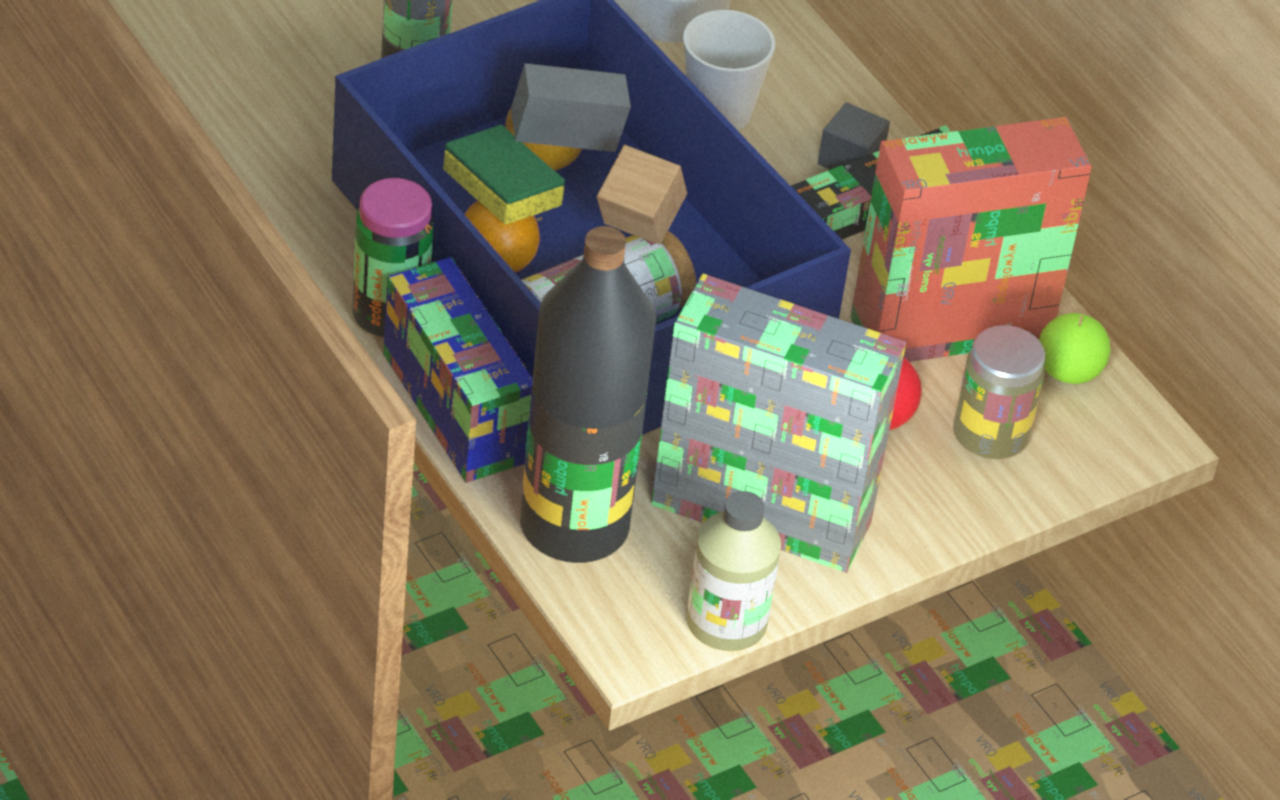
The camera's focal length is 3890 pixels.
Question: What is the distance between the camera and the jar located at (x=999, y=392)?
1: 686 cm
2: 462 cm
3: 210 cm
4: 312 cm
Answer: 4: 312 cm

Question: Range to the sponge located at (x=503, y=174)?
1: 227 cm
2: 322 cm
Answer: 2: 322 cm

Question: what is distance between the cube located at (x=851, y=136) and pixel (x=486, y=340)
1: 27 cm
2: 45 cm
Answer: 2: 45 cm

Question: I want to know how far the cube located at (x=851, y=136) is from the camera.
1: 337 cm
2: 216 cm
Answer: 1: 337 cm

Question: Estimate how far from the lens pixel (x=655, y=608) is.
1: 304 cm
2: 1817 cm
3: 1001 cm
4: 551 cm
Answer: 1: 304 cm

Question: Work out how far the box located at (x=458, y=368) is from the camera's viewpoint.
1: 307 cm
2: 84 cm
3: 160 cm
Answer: 1: 307 cm

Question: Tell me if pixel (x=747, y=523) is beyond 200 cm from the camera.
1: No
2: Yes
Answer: 2: Yes

